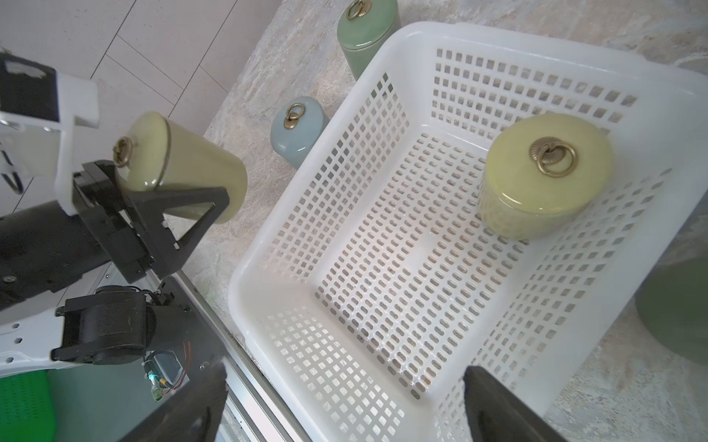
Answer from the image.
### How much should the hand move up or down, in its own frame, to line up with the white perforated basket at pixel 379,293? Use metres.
0.122 metres down

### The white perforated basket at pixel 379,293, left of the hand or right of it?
Right

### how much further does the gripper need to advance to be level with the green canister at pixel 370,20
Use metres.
0.314 metres

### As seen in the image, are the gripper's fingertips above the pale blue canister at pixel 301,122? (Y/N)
N

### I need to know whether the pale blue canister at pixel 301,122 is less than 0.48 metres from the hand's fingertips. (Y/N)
Y

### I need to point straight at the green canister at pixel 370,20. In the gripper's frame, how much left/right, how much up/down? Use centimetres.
2.8 centimetres to the right, 16.8 centimetres up

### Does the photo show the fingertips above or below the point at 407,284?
Below

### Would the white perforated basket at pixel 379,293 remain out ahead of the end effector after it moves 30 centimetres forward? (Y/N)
N

